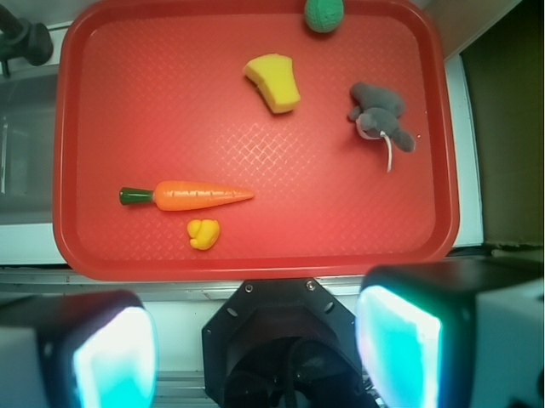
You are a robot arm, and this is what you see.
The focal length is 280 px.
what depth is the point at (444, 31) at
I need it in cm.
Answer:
28.2 cm
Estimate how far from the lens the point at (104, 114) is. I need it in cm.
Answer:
29.8 cm
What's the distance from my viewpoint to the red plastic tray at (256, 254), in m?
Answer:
0.291 m
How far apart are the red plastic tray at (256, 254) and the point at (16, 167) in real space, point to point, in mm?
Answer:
308 mm
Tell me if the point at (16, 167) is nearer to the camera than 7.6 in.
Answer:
nope
